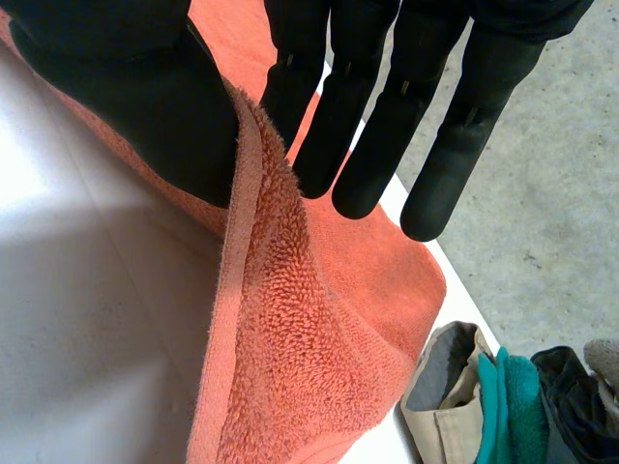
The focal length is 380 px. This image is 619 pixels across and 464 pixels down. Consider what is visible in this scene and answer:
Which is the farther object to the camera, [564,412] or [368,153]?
[564,412]

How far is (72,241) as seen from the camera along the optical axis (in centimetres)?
15.2

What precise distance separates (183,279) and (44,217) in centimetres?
6.4

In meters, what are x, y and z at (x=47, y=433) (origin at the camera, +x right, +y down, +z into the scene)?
(-0.079, 0.063, 0.116)

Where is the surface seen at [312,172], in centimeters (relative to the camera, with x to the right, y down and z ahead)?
(0.2, -2.0, 13.5)

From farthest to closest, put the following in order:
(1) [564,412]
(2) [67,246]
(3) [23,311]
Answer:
(1) [564,412] > (2) [67,246] > (3) [23,311]

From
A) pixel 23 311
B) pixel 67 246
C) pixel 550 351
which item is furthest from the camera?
pixel 550 351

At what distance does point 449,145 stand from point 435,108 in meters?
0.538

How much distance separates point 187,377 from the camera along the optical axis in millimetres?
161

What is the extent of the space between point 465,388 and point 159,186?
10.71 inches

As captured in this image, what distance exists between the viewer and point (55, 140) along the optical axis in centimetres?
17.0

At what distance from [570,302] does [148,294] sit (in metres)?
0.604

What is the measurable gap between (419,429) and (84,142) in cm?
25.8

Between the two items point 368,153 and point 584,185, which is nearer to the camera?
point 368,153

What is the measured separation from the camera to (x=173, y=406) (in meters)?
0.150

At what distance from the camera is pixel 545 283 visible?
1.859ft

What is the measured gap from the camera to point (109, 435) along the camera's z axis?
128 mm

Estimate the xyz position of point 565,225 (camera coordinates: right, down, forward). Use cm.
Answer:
(37.3, -0.5, 54.4)

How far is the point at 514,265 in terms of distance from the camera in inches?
22.95

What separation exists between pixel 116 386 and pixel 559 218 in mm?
601

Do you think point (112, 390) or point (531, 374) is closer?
point (112, 390)

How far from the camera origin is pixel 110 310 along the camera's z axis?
150 millimetres

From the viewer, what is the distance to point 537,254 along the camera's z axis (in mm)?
566
